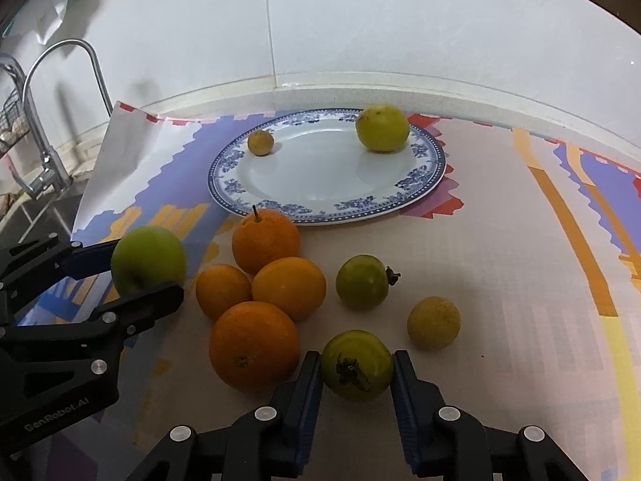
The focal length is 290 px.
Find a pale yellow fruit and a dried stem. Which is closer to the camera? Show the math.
Pale yellow fruit: at (433, 323), depth: about 12.9 cm
Dried stem: at (357, 365), depth: about 10.0 cm
Compare the depths: 10.0 < 12.9
Closer to the camera: dried stem
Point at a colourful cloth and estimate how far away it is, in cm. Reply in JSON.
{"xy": [562, 310], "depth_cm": 15.3}
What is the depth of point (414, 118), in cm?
30.3
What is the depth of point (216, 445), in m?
0.063
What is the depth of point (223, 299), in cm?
13.3
